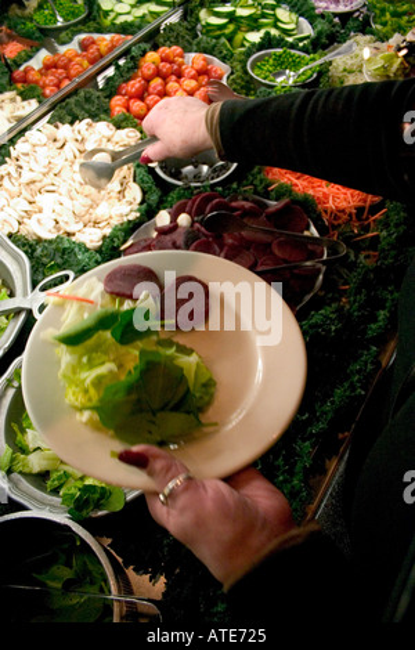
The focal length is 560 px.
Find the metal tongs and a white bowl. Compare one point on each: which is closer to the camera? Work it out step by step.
Metal tongs: pixel (241, 226), depth ≈ 76.2 cm
White bowl: pixel (264, 56), depth ≈ 116.8 cm
Depths: 76.2 < 116.8
Closer to the camera: metal tongs
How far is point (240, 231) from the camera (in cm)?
76.2
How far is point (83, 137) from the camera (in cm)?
100.7
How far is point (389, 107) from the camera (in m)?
0.545
